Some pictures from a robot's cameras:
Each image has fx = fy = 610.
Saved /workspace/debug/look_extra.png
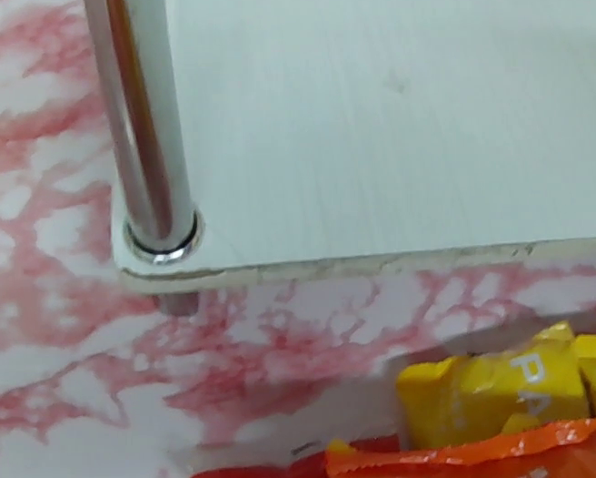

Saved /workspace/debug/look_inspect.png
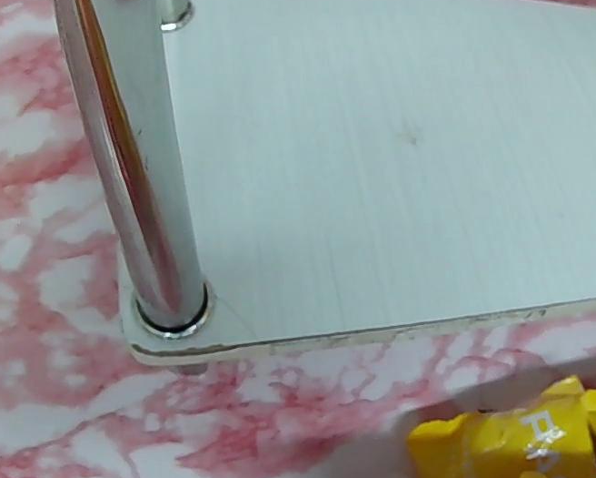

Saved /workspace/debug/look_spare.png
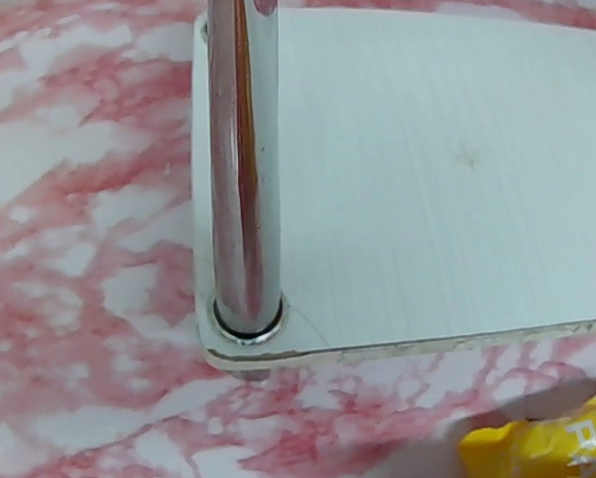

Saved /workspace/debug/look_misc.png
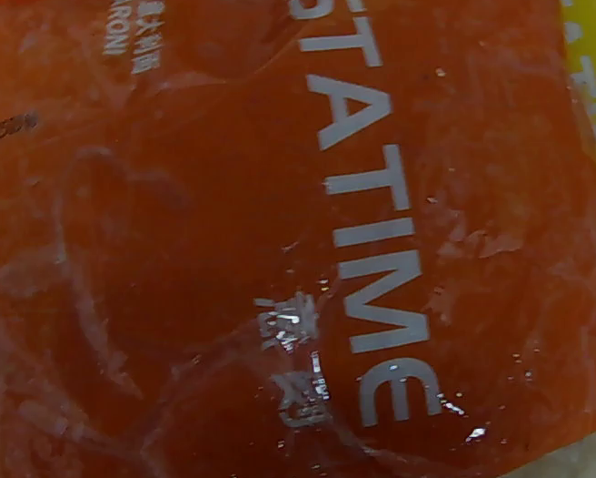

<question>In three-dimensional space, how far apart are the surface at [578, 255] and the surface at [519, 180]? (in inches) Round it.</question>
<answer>Estimated: 1 in.</answer>
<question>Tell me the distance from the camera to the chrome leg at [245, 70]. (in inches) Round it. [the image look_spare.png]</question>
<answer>Looks like 4 in.</answer>
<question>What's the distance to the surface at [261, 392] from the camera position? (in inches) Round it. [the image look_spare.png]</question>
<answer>That's 11 in.</answer>
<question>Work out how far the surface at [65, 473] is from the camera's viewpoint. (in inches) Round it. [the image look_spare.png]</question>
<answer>I'd say 10 in.</answer>
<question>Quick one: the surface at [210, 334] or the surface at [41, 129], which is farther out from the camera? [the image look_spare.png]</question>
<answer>The surface at [41, 129] is further.</answer>
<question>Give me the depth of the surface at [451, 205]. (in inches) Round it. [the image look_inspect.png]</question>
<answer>10 in from the camera.</answer>
